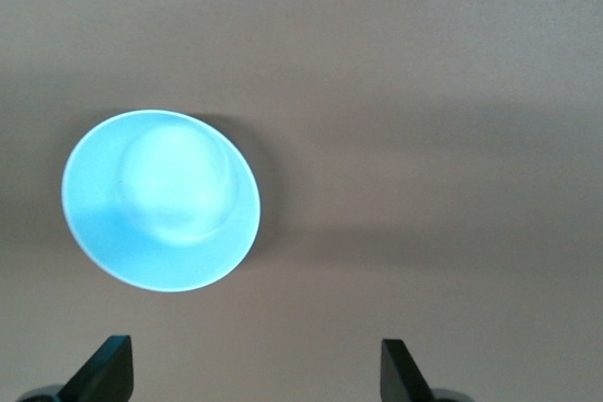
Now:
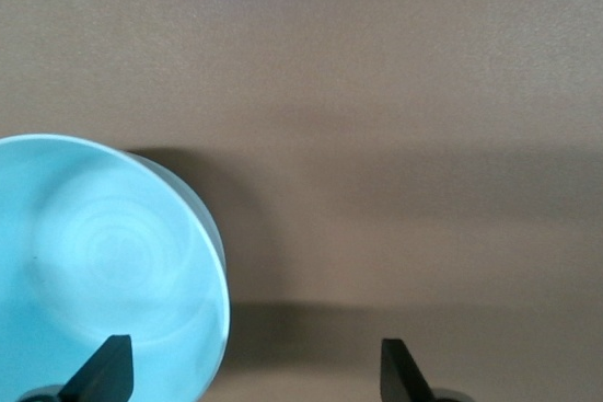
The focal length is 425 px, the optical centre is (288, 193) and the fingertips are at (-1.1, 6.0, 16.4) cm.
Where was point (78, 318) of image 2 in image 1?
[146, 222]
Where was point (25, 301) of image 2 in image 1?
[114, 210]
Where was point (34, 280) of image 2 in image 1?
[119, 197]
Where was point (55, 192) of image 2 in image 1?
[136, 140]
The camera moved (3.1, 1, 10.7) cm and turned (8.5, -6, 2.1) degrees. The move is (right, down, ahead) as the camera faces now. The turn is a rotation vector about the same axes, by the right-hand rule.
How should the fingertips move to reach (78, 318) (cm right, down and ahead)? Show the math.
Same point in image 1: (146, 222)
Lens distortion: small
Corrected for the turn = (146, 222) rotated by (-8.5, 6, -2.1) degrees = (194, 289)
Shift in x = 194 - 78 = 116 px
Pixels from centre = 194 - 288 = -94 px
Depth = (focal length × move right - pixels from centre × move ahead) / shift = (425 × 3.1 - (-94) × 10.7) / 116 = (1317.5 - (-1005.8)) / 116 = 2323.3 / 116 = 20.0 cm
Right of the camera = (x - centre x) × depth / focal length = (78 - 288) × 20.0 / 425 = -9.9 cm
Down from the camera = (y - centre y) × depth / focal length = (318 - 193) × 20.0 / 425 = 5.9 cm
From the fingertips = (right, down, depth) - fingertips = (-9.9, 5.9, 20.0) - (-1.1, 6.0, 16.4) = (-8.8, -0.1, 3.6) cm
Would the fingertips close on that exact spot? no
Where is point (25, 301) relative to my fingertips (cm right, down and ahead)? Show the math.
Same point in image 1: (114, 210)
Lens distortion: small
Corrected for the turn = (114, 210) rotated by (-8.5, 6, -2.1) degrees = (163, 278)
Shift in x = 163 - 25 = 138 px
Pixels from centre = 163 - 288 = -125 px
Depth = (focal length × move right - pixels from centre × move ahead) / shift = (425 × 3.1 - (-125) × 10.7) / 138 = (1317.5 - (-1337.5)) / 138 = 2655 / 138 = 19.2 cm
Right of the camera ≈ -12.0 cm
Down from the camera ≈ 5.0 cm
From the fingertips = (right, down, depth) - fingertips = (-12.0, 5.0, 19.2) - (-1.1, 6.0, 16.4) = (-10.9, -1.0, 2.8) cm
Would the fingertips close on that exact spot? no
